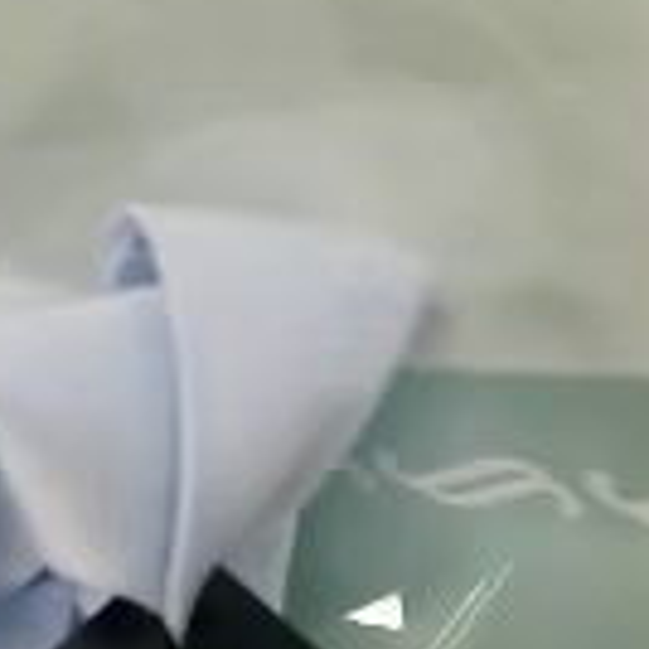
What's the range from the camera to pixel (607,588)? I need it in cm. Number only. 19
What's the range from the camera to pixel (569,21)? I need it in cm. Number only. 15
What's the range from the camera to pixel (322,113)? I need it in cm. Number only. 17
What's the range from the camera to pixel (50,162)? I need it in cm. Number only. 21
